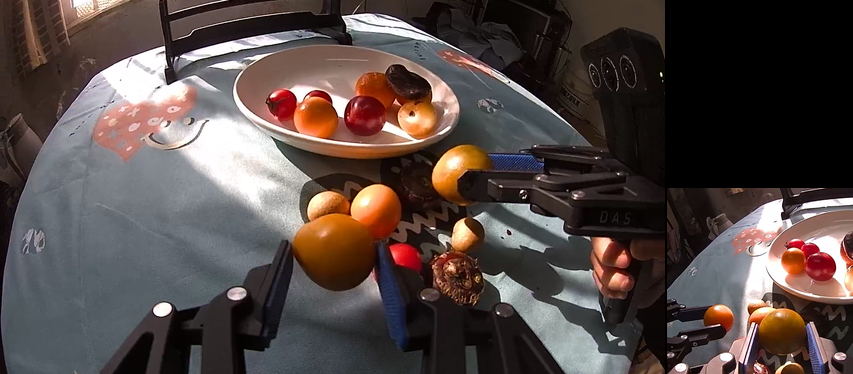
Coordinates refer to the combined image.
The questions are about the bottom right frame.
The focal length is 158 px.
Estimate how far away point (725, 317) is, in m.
0.17
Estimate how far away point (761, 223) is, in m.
0.49
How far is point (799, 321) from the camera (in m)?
0.11
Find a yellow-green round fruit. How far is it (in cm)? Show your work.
Location: (782, 327)
Endpoints: (759, 332), (805, 330)
Apparent size = √((805 - 759)² + (332 - 330)²) = 46 px
Real size ≈ 3.4 cm
Depth = focal length × real size / apparent size = 158 × 3.4 / 46 = 11.7 cm
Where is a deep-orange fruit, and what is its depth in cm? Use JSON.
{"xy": [717, 314], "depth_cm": 16.8}
